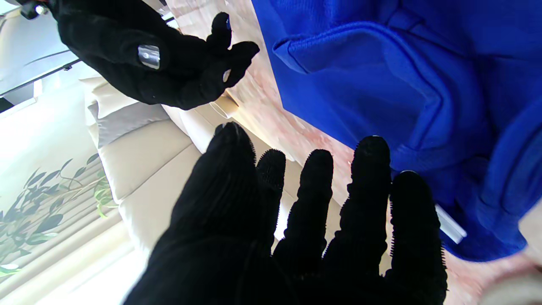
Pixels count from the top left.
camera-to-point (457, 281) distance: 255mm
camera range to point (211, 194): 65mm
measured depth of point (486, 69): 123mm
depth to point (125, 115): 710mm
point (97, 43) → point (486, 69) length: 235mm
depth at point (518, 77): 114mm
